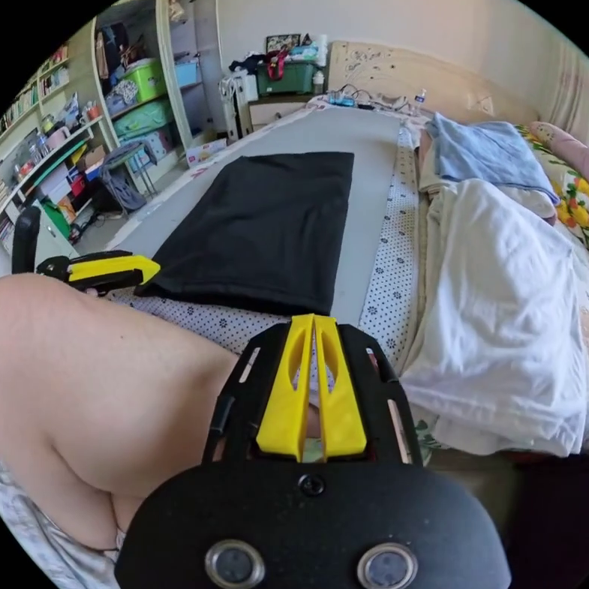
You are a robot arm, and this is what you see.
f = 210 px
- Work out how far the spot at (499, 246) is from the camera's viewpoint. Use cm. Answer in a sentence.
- Relative to the camera, the spot at (499, 246) sits at a depth of 32.0 cm.
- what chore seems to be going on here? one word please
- folding
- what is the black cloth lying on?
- a grey mat on the bed
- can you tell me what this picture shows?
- a gripper with yellow fingers faces a bed where a black piece of fabric is laid flat on a grey mat, with white and blue cloth to the right and cluttered shelves in the background.
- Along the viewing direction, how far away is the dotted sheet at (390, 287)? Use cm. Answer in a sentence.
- Relative to the camera, the dotted sheet at (390, 287) sits at a depth of 43.5 cm.
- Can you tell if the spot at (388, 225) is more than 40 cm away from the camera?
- yep
